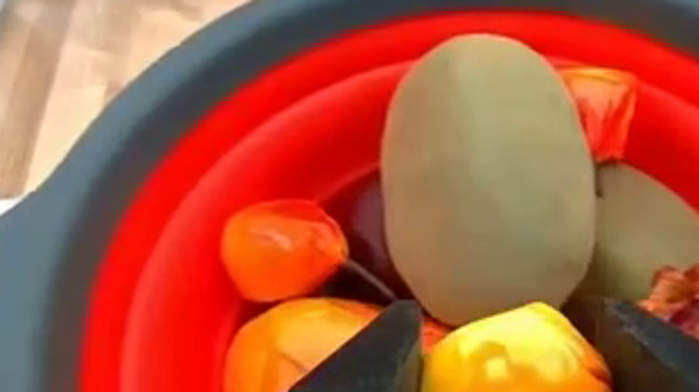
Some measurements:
what is distance of the surface at (625, 10) to the camera
Answer in millimetres.
195
Guess how far the surface at (388, 192) is from the lens. Answer in millimetres.
174
Let me know the depth of the surface at (350, 28). Answer in millimetres.
205
What's the camera's distance to the surface at (235, 185)? Answer in millimetres.
198
